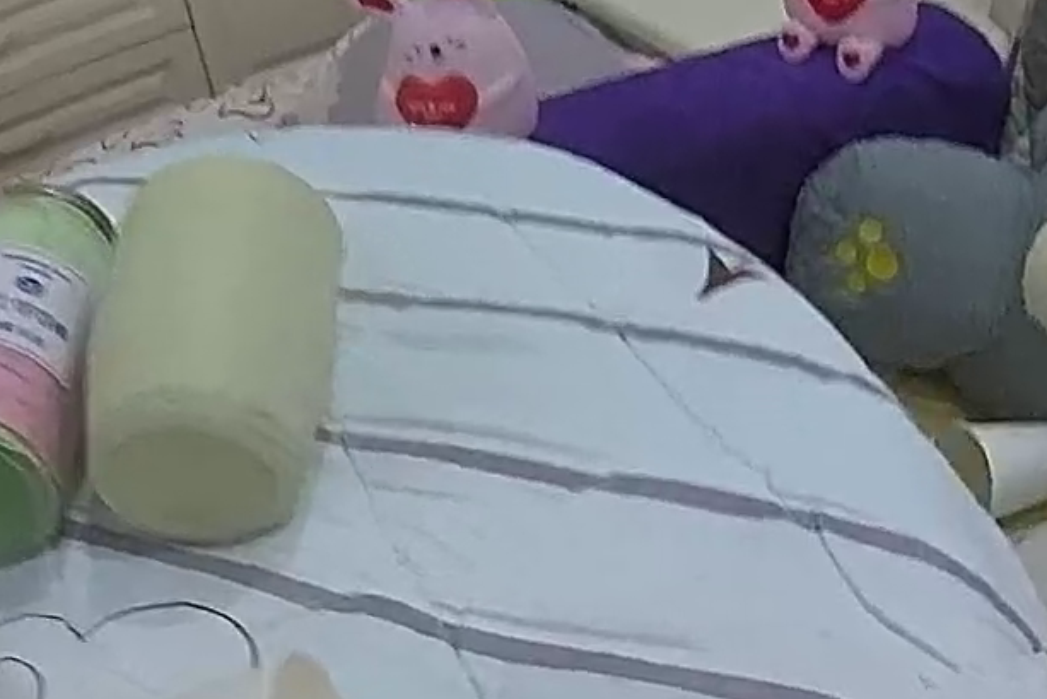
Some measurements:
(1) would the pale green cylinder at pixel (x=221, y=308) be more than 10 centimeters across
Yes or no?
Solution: No
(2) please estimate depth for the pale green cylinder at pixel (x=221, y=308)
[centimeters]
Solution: Somewhere near 28.7 centimeters.
